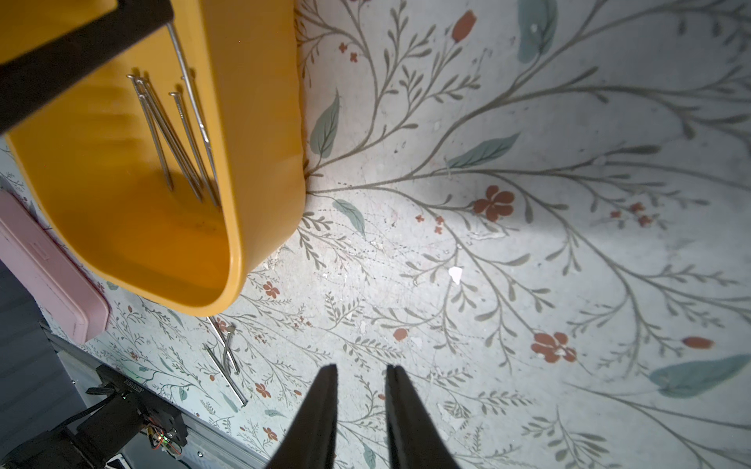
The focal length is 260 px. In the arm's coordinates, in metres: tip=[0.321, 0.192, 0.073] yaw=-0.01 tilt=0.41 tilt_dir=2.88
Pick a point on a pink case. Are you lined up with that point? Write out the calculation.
Pink case: pixel (53, 274)
Going straight down, the gripper lands at: (411, 284)
Error right in the picture ≈ -0.425 m
Error up in the picture ≈ -0.080 m (measured parallel to the ground, though from here the point appears above the landing spot)
Picture right, in the arm's axes = (cos(yaw), sin(yaw)) = (cos(-0.01), sin(-0.01)) = (1.000, -0.010)
Picture up, in the arm's axes = (-sin(yaw), cos(yaw)) = (0.010, 1.000)
Move = error right × picture right + error up × picture up = -0.425 × (1.000, -0.010) + (-0.080) × (0.010, 1.000) = (-0.426, -0.076) m
Goal = tip + move = (0.321, 0.192) + (-0.426, -0.076) = (-0.105, 0.116) m
Length of the move = √((-0.426)² + (-0.076)²) = 0.433 m
Lined up (within 0.02 m)? 0.433 ≥ 0.02, so no
